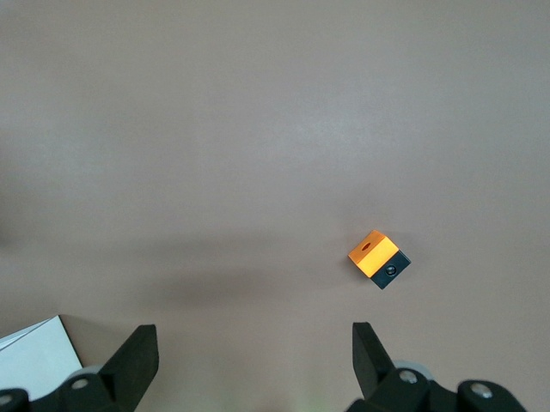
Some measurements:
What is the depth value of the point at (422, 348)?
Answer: The camera is 66.6 centimetres from the point at (422, 348).
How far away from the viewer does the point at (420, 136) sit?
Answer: Its depth is about 62.3 centimetres.
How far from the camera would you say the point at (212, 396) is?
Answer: Maybe 67.8 centimetres.
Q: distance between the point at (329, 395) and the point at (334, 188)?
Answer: Straight line: 42.5 centimetres.
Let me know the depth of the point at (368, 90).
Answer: About 61.4 centimetres.
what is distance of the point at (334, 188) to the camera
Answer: The depth is 63.3 centimetres.
